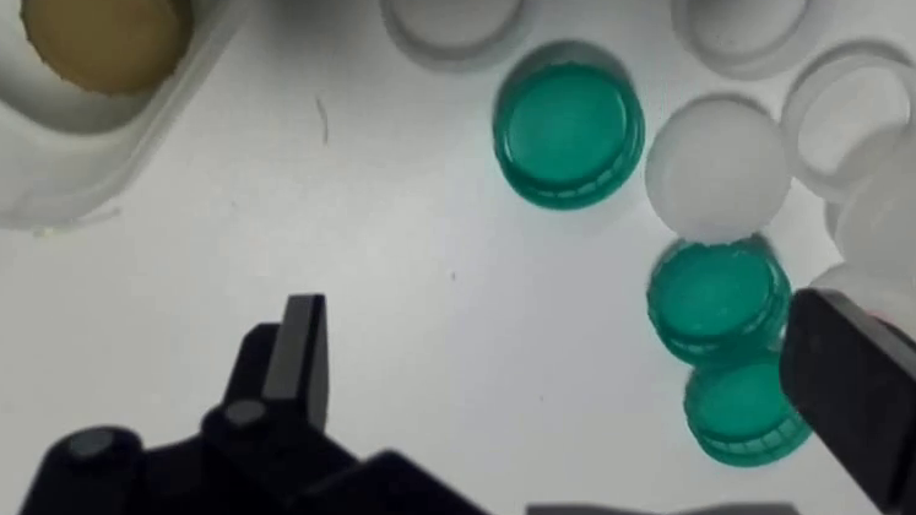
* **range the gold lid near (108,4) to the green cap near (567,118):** 121 millimeters
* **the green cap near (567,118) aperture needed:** 41 millimeters
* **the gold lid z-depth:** 195 millimeters
